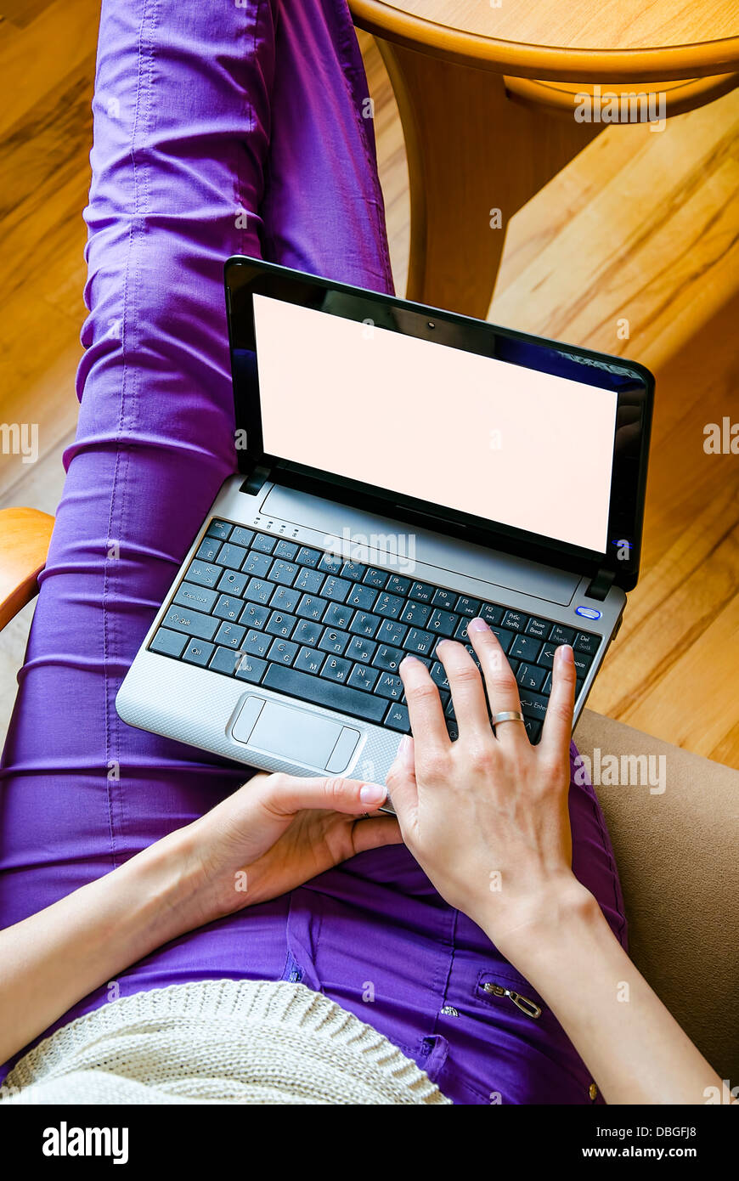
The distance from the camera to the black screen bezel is 758 mm.
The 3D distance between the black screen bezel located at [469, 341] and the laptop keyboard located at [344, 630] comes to 193 mm.
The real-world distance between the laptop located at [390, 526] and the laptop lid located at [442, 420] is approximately 85 mm.
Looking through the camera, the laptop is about 862 mm away.
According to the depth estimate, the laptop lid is 809 mm from the camera.
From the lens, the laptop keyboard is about 837 mm away.
